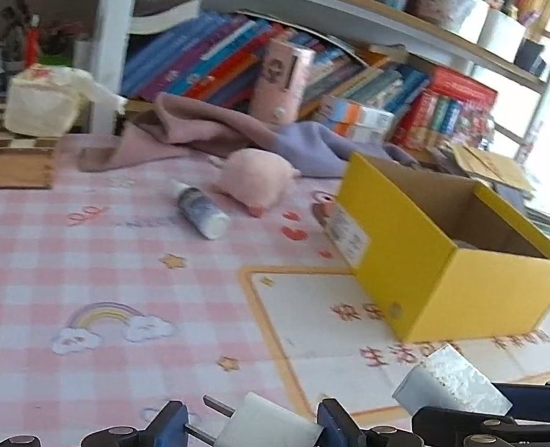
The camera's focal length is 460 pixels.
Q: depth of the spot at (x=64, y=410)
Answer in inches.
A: Along the camera's viewing axis, the spot at (x=64, y=410) is 10.5 in out.
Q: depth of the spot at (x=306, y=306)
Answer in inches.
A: Along the camera's viewing axis, the spot at (x=306, y=306) is 17.7 in out.
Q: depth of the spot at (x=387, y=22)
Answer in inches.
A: Along the camera's viewing axis, the spot at (x=387, y=22) is 34.6 in out.
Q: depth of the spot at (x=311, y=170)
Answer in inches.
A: Along the camera's viewing axis, the spot at (x=311, y=170) is 29.8 in out.
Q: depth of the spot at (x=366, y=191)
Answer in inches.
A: Along the camera's viewing axis, the spot at (x=366, y=191) is 20.6 in out.
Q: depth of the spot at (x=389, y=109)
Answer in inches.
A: Along the camera's viewing axis, the spot at (x=389, y=109) is 38.0 in out.
